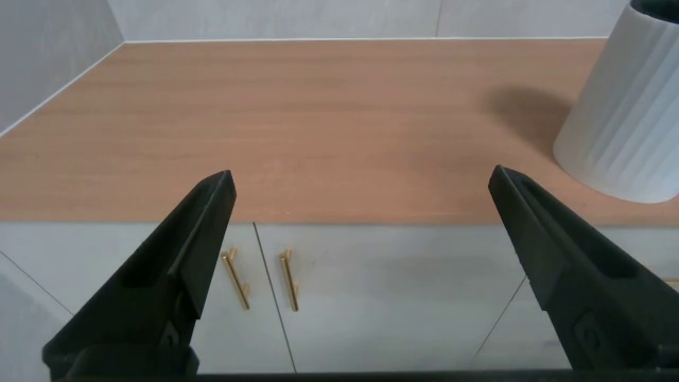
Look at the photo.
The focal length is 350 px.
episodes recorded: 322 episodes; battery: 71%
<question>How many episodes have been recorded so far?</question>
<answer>So far, 322 episodes have been recorded.</answer>
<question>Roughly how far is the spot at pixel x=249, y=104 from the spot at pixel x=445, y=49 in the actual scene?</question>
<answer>48.8 cm</answer>
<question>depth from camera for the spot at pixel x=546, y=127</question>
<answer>55.0 cm</answer>
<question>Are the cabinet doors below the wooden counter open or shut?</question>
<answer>The cabinet doors are shut.</answer>
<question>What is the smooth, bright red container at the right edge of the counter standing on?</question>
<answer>The container at the right is white and ribbed rather than smooth and red, and it stands on the wooden counter.</answer>
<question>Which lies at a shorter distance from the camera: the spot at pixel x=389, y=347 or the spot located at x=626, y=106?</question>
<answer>the spot located at x=626, y=106</answer>
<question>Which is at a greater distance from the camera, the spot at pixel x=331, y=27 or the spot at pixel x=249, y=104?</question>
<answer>the spot at pixel x=331, y=27</answer>
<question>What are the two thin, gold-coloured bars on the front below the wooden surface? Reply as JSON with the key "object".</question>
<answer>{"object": "cabinet handles"}</answer>
